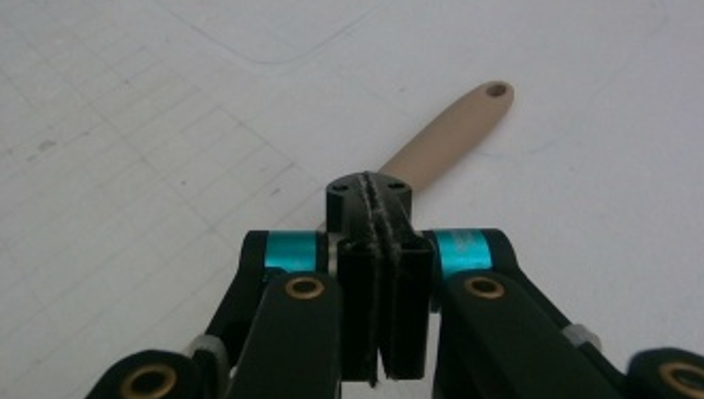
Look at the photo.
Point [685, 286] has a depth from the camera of 17.7 centimetres.
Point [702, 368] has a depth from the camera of 5.9 centimetres.
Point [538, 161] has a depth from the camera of 21.2 centimetres.
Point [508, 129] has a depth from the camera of 22.3 centimetres.
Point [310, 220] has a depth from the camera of 19.6 centimetres.
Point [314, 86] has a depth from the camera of 24.5 centimetres.
